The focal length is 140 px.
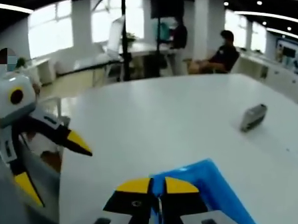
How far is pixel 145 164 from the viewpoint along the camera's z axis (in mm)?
285

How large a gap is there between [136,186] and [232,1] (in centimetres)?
509.9

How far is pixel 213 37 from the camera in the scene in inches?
121.98

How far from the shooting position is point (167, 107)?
0.492 metres

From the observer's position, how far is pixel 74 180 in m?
0.239

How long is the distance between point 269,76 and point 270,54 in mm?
3818

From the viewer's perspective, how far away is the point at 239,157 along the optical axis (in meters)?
0.277

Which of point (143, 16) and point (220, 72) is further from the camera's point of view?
point (143, 16)

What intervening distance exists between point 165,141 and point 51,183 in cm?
29.2

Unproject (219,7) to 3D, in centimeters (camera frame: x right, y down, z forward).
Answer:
(187.9, -282.3, 267.7)

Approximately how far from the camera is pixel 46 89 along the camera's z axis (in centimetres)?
286.9

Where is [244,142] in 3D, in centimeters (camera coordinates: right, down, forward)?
(26.4, 8.6, 31.8)

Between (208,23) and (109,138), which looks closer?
(109,138)

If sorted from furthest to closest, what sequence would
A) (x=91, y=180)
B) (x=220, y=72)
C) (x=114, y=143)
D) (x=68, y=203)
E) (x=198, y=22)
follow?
(x=198, y=22) → (x=220, y=72) → (x=114, y=143) → (x=91, y=180) → (x=68, y=203)

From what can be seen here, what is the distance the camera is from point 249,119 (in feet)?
1.083

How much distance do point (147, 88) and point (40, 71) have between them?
12.662ft

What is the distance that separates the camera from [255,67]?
7.446 ft

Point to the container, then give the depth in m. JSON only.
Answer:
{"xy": [214, 191], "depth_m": 0.197}
